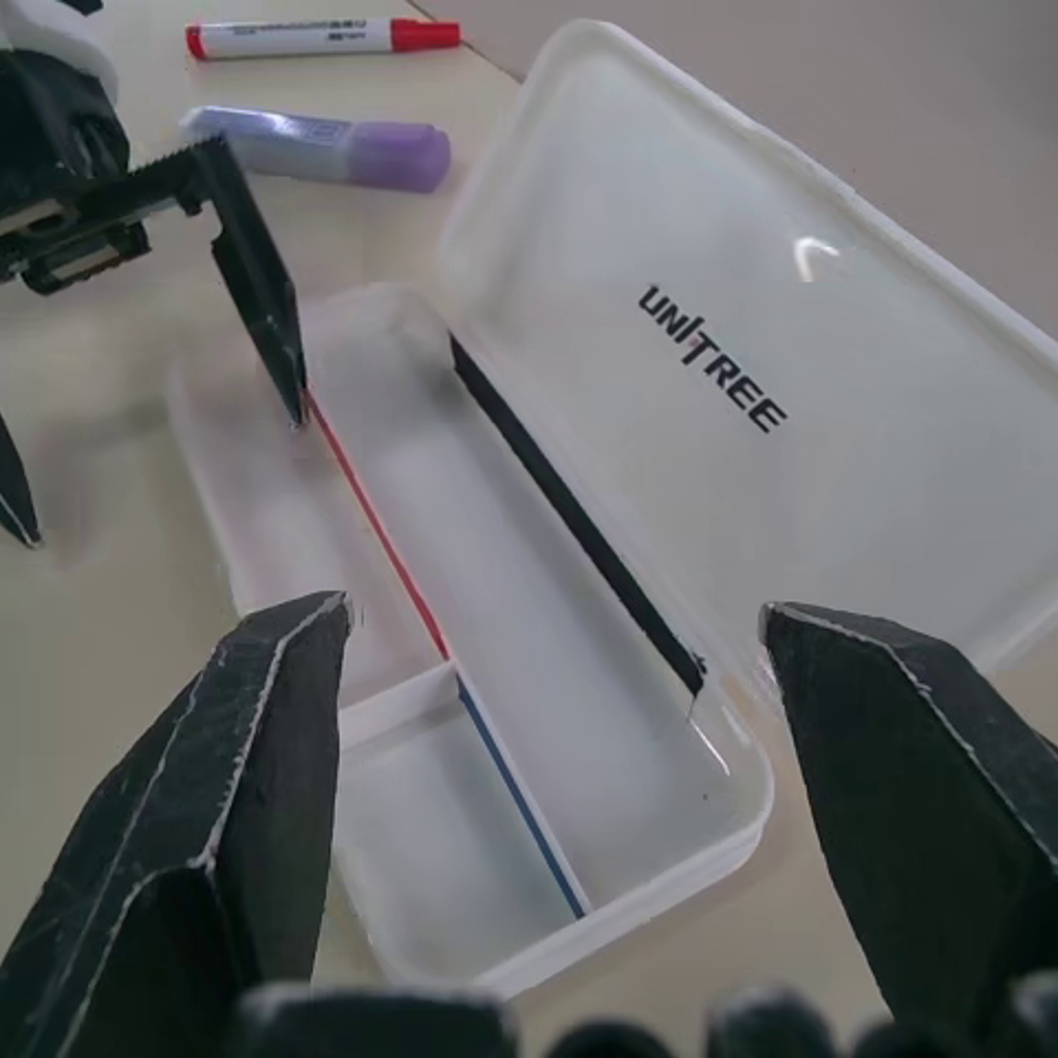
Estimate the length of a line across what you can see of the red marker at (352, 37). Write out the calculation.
True size ≈ 12.7 cm
Opposite edges: (186, 42), (461, 35)
Size in pixels = √((461 - 186)² + (42 - 35)²) = 275 px
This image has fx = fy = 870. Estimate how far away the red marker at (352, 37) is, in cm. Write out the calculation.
Depth = focal length × true size / size in pixels = 870 × 12.7 / 275 = 40.2 cm
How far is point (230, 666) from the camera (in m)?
0.076
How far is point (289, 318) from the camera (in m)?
0.236
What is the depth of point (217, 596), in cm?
22.4
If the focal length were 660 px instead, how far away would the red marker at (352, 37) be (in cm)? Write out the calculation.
Depth = focal length × true size / size in pixels = 660 × 12.7 / 275 = 30.5 cm
